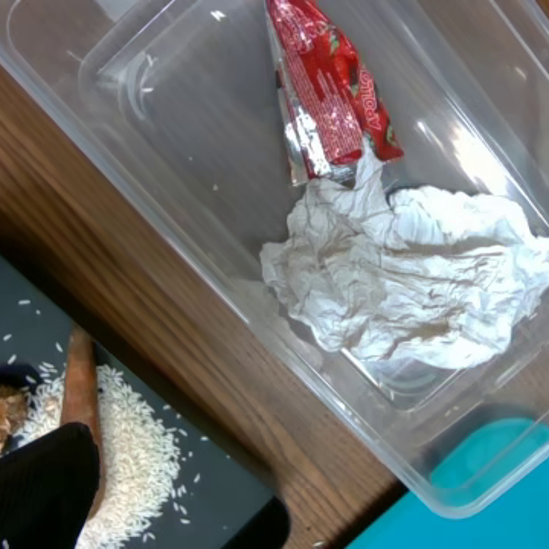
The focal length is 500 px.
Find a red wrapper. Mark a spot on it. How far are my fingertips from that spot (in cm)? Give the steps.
Where the fingertips would meet: pixel (332, 452), depth ≈ 9.5 cm
Red wrapper: pixel (336, 113), depth ≈ 27.2 cm
Forward = object depth - fingertip depth = 27.2 - 9.5 = 17.7 cm
Right of the fingertips ≈ 0.0 cm
Down from the fingertips ≈ -12.3 cm
Total distance = √(forward² + right² + down²) = √(17.7² + 0.0² + (-12.3)²) = 21.6 cm
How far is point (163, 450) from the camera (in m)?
0.321
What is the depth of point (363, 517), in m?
0.350
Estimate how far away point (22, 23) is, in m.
0.209
